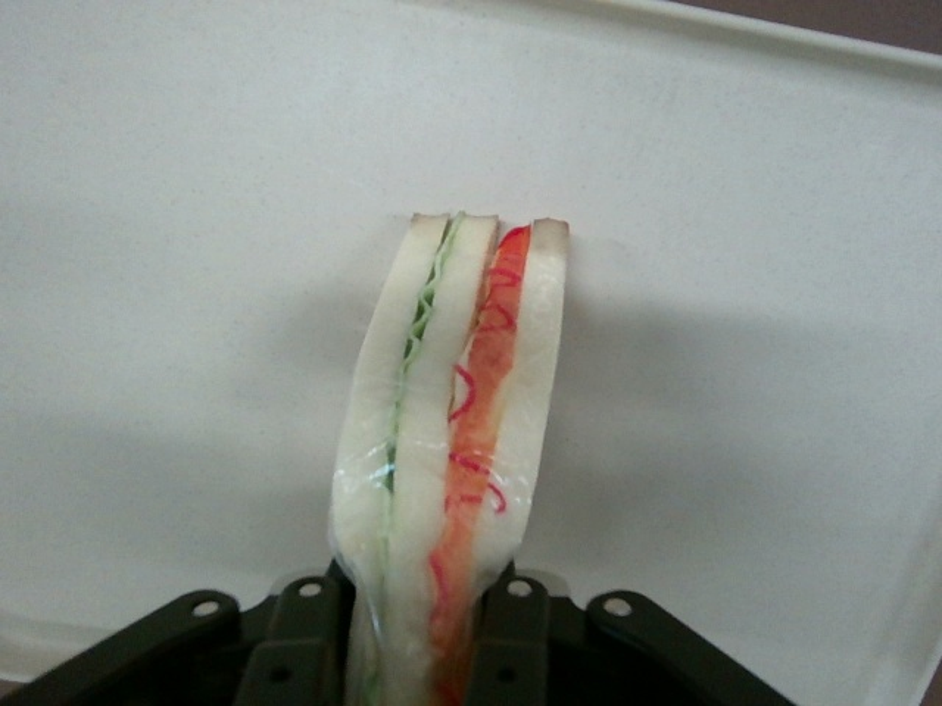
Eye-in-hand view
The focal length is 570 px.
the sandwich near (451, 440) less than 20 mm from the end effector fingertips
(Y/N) N
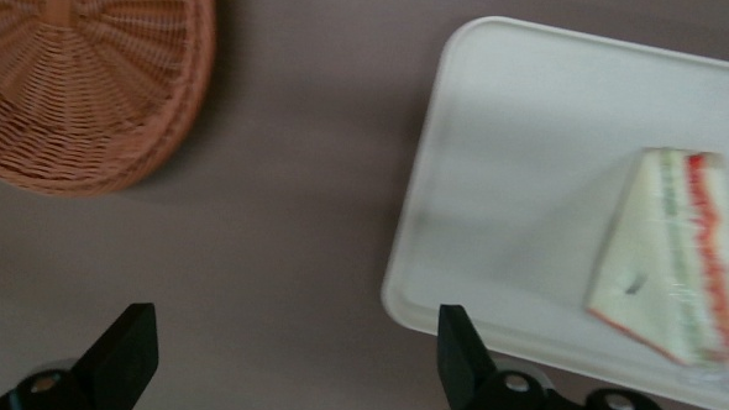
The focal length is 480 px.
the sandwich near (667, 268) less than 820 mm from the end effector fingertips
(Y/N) Y
